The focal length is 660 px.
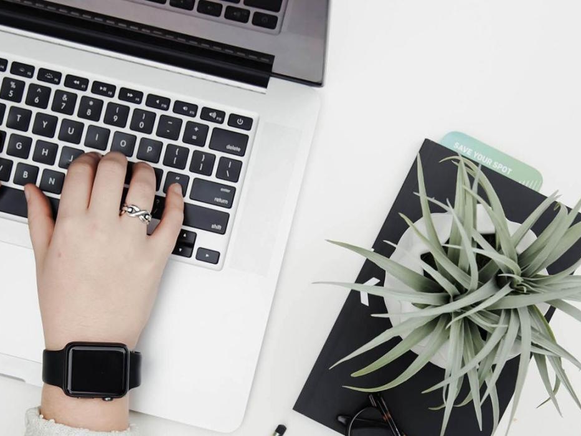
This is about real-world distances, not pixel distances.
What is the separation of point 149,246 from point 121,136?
102 millimetres

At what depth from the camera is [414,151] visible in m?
0.62

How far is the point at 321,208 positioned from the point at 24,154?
267 mm

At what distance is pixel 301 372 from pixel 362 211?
6.2 inches

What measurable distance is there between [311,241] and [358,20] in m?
0.21

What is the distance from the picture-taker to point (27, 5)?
56cm

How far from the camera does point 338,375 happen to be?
60cm

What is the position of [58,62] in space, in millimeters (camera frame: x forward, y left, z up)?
(583, 206, 138)

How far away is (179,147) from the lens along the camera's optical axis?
22.6 inches

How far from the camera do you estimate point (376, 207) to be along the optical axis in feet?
2.01

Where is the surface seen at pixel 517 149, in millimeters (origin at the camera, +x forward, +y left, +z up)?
(624, -210, 64)

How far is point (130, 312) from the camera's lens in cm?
55

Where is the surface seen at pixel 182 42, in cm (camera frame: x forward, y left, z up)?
(57, 9, 15)

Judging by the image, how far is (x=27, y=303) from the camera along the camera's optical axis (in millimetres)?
581

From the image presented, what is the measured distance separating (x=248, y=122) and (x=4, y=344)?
11.5 inches

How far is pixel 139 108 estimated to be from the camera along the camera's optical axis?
0.58 m

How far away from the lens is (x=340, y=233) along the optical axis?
0.61 meters

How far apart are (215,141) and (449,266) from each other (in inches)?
9.7
